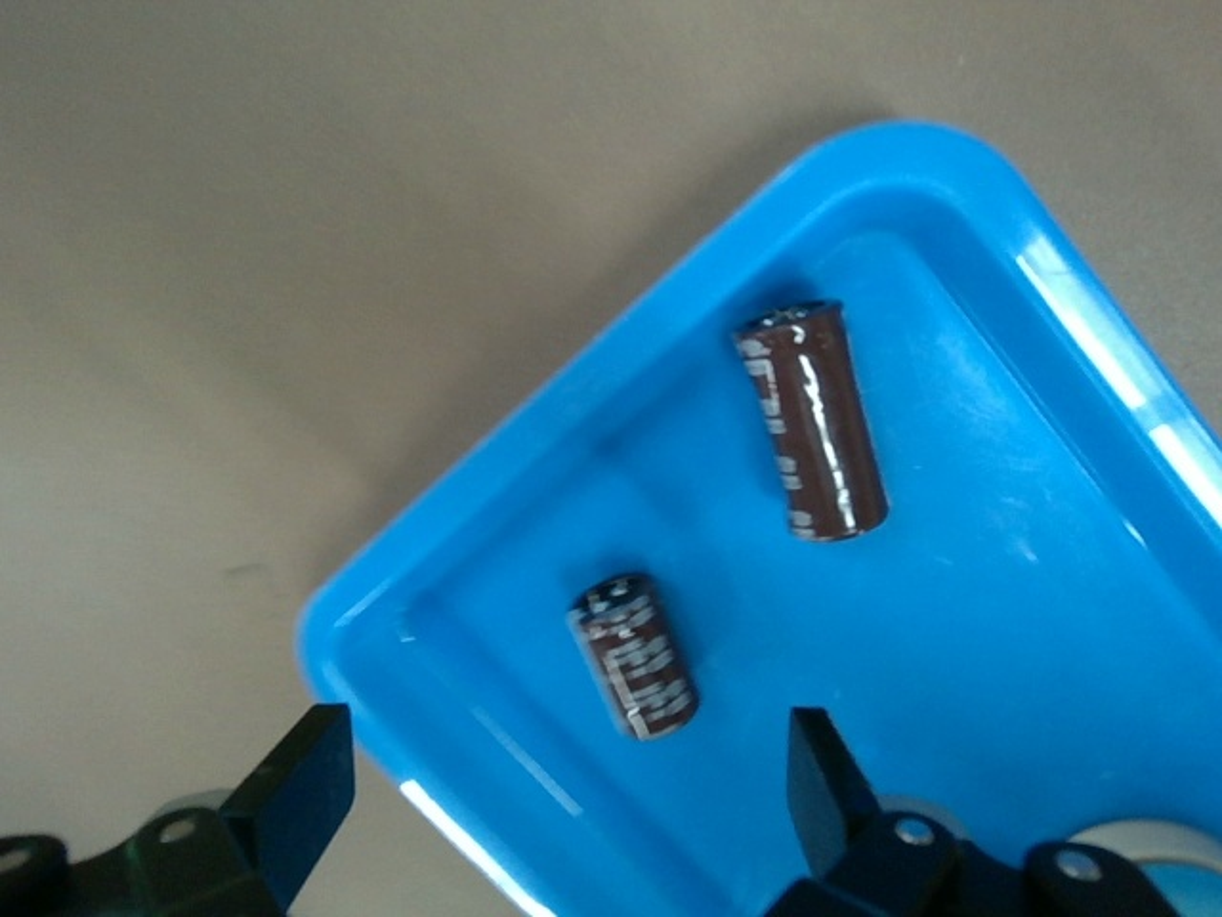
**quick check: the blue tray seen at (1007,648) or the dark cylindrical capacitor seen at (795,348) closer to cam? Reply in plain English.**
That's the dark cylindrical capacitor.

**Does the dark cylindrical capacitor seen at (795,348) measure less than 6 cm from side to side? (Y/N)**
Y

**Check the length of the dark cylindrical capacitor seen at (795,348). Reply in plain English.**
I make the dark cylindrical capacitor seen at (795,348) about 6.2 cm.

